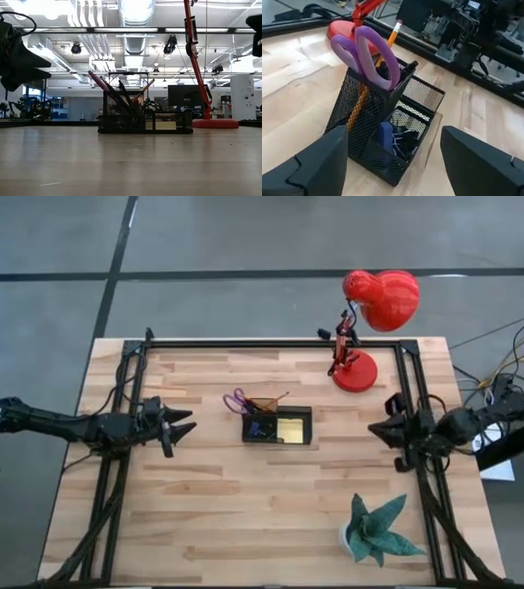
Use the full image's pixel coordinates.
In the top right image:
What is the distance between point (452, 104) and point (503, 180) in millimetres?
562

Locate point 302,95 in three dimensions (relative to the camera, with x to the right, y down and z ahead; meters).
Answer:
(-0.144, -0.004, 0.384)

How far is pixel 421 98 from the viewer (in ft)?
1.39

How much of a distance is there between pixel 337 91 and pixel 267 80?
11.7cm

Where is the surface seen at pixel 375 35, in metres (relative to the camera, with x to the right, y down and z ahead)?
(-0.015, -0.053, 0.208)

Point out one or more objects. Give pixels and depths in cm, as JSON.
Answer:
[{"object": "organizer", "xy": [386, 129], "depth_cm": 31.0}]

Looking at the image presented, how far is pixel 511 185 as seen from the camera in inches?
2.51

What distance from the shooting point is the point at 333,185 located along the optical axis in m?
0.08

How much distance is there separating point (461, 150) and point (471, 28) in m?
0.65

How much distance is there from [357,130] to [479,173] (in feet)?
0.74

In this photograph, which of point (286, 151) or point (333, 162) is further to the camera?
point (286, 151)

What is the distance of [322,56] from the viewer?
20.12 inches

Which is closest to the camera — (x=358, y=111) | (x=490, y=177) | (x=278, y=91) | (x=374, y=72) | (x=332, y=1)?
(x=490, y=177)

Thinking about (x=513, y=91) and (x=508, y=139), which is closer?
(x=508, y=139)

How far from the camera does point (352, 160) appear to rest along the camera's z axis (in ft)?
1.04

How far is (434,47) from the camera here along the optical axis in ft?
3.08

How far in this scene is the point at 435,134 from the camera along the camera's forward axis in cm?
44.3

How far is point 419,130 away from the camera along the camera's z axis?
0.41 m
